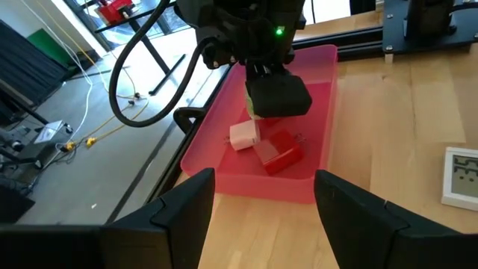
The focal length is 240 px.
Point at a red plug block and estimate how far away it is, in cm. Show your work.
Pixel: (279, 152)
Opposite edges: (261, 161), (296, 142)
Size in pixels = √((296 − 261)² + (161 − 142)²) = 40 px
Physical size ≈ 5.4 cm
Distance from the camera = focal length × physical size / size in pixels = 240 × 5.4 / 40 = 32.4 cm
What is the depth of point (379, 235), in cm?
6.3
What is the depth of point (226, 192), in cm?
34.1
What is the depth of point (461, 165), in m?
0.244
